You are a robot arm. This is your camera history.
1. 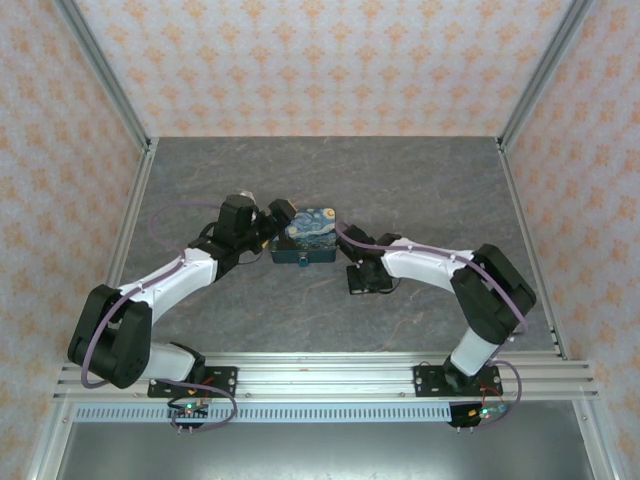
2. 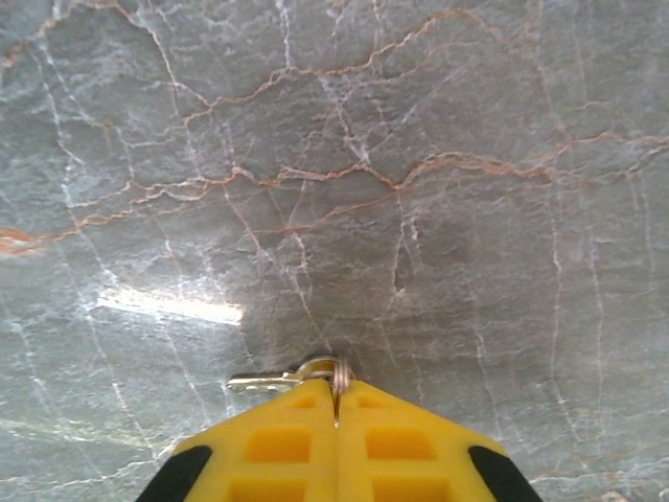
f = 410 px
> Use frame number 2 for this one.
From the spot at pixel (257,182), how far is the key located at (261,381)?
4.7cm
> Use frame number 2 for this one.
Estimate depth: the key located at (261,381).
9.8cm
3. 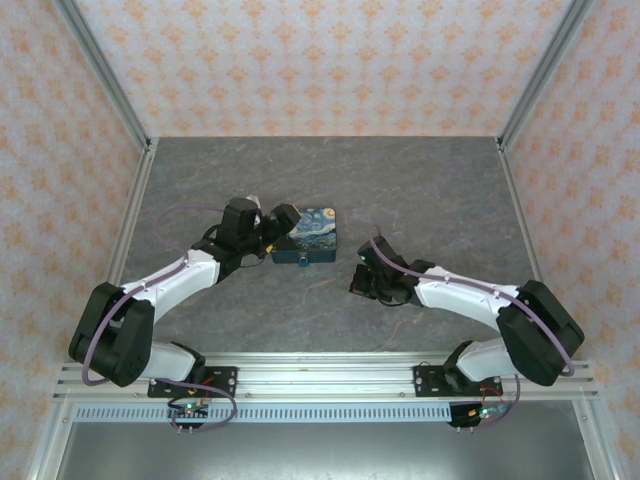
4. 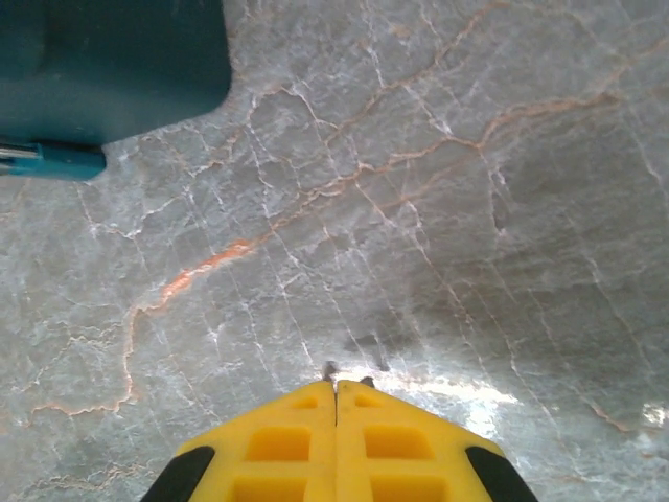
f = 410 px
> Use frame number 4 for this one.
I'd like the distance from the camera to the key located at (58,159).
15.2cm
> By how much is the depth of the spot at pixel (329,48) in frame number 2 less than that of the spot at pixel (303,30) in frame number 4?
4.6cm
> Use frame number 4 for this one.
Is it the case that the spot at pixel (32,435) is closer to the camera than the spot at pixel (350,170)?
no
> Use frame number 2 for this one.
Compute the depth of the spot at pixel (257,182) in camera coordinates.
8.5cm
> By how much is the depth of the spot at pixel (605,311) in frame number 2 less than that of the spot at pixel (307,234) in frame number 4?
4.3cm
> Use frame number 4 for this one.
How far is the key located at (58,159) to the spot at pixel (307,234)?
10.2cm
